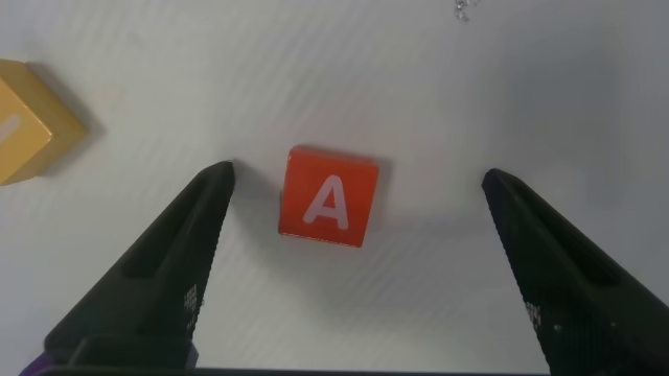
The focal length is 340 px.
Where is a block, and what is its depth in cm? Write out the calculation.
Pixel: (330, 178)
Opposite edges: (284, 188), (371, 203)
Apparent span = sqrt((371 - 284)**2 + (203 - 188)**2) = 88 px
True span ~ 3.0 cm
Distance from the camera = focal length * true span / apparent span = 340 * 3.0 / 88 = 11.6 cm
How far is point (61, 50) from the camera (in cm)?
11.6
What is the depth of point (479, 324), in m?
0.145
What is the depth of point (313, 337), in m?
0.146
